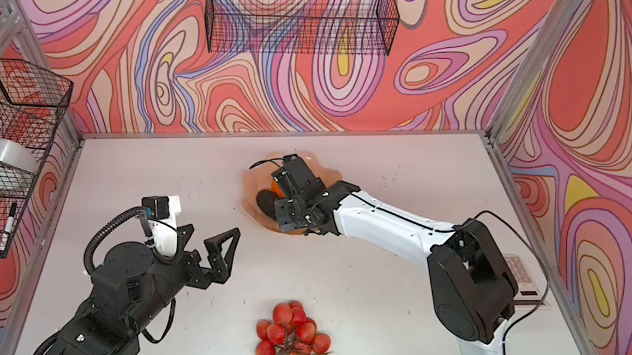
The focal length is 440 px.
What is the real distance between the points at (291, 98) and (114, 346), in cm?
83.6
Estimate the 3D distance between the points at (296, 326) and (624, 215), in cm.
64.4
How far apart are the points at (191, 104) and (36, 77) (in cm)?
42.5
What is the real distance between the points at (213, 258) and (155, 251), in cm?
8.0
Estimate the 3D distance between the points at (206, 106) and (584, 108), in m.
0.883
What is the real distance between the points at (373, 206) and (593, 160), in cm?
57.7
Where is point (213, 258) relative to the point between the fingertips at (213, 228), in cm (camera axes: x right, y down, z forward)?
1.1, 3.1, -9.7
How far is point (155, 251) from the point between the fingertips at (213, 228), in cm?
13.0
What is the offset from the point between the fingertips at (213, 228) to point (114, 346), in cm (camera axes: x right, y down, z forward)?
-9.2, 11.5, -20.4
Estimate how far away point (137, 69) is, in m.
1.121
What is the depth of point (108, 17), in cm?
101.0
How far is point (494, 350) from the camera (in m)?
0.563
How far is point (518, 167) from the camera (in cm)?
119.0
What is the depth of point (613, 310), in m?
0.852
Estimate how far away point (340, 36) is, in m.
1.060
